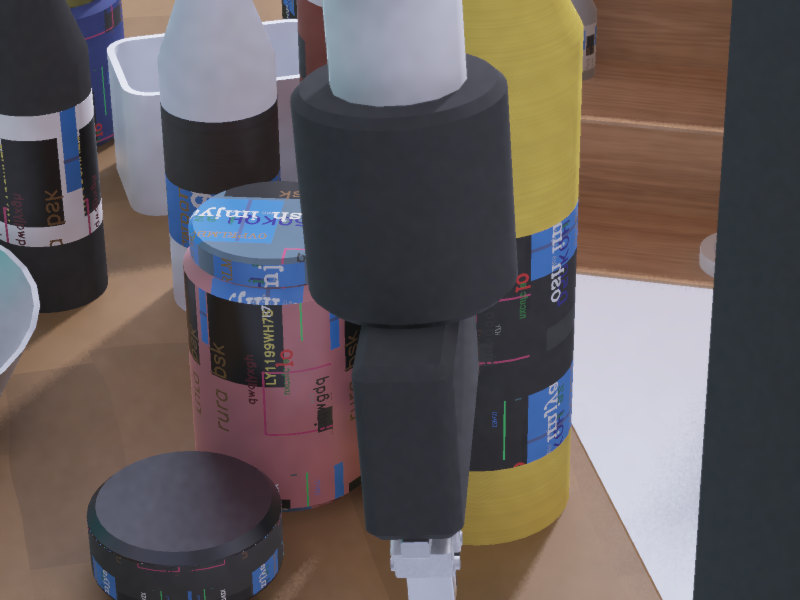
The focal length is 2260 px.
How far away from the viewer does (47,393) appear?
44.57 inches

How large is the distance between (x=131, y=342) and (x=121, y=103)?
172mm

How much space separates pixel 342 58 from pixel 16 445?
0.461m

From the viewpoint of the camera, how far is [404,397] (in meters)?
0.686

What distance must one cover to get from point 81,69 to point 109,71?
0.537 ft

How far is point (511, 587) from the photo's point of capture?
989 mm

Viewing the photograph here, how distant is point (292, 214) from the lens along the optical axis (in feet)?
3.312

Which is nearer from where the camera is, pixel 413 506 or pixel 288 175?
pixel 413 506

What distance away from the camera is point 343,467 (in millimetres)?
1034

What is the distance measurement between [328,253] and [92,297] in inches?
20.70

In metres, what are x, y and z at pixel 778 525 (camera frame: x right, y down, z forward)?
(0.307, 0.183, 1.836)

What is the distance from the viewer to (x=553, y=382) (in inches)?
39.03

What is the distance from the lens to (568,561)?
1005 mm

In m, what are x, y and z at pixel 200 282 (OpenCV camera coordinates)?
(-0.088, -0.008, 0.994)

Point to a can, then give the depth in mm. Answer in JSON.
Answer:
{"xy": [186, 529], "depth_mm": 970}

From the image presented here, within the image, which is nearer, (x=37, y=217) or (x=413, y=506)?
(x=413, y=506)

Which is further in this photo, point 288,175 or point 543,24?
point 288,175

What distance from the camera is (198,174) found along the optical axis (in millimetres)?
1152
